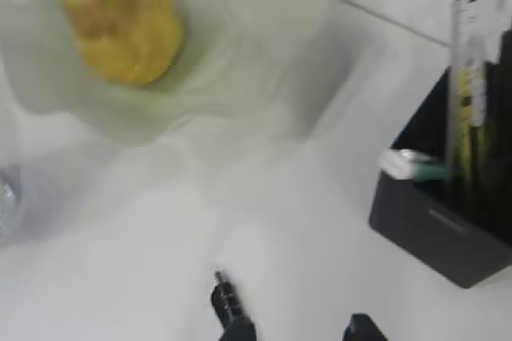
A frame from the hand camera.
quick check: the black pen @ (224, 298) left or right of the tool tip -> left
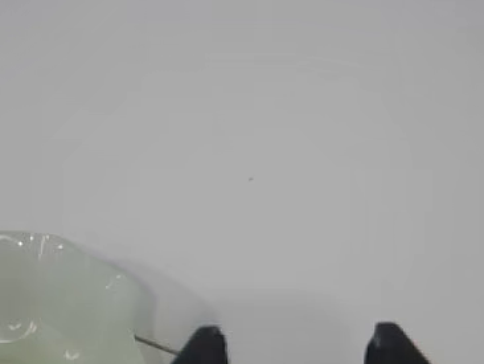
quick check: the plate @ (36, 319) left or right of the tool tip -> left
